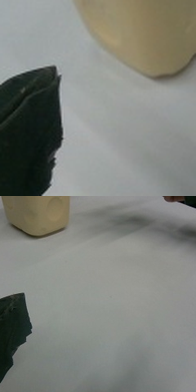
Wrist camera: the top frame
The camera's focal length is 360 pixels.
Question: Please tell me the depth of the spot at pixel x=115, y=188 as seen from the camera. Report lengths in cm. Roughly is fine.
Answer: About 20 cm.

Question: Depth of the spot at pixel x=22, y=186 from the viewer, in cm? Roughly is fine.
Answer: About 8 cm.

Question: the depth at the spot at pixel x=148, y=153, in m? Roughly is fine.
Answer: About 0.20 m.

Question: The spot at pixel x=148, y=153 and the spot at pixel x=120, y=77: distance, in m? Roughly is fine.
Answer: About 0.06 m.

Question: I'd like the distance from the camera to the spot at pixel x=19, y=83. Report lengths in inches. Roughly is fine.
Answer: About 3 in.

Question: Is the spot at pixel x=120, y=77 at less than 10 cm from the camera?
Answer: No.

